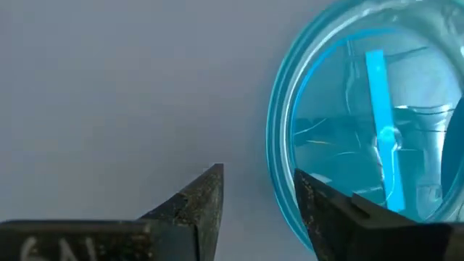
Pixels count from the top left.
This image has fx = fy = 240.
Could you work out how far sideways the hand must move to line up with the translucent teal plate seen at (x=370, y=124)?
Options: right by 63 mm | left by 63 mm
right by 63 mm
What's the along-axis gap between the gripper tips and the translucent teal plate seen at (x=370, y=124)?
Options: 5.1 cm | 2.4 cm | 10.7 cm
2.4 cm
